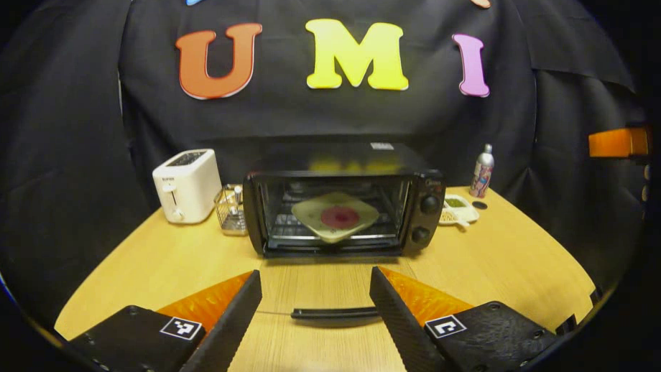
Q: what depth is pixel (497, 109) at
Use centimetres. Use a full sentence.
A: The camera is separated from pixel (497, 109) by 71.4 cm.
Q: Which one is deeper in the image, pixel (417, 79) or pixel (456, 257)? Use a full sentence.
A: Of the pair pixel (456, 257) and pixel (417, 79), the one farther out is pixel (417, 79).
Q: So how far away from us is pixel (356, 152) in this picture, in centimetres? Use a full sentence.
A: Pixel (356, 152) lies at roughly 44.9 cm from the camera.
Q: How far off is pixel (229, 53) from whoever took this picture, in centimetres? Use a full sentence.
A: Pixel (229, 53) sits 57.6 cm from the camera.
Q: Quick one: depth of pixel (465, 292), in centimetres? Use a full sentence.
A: Along the camera's viewing axis, pixel (465, 292) is 30.4 cm out.
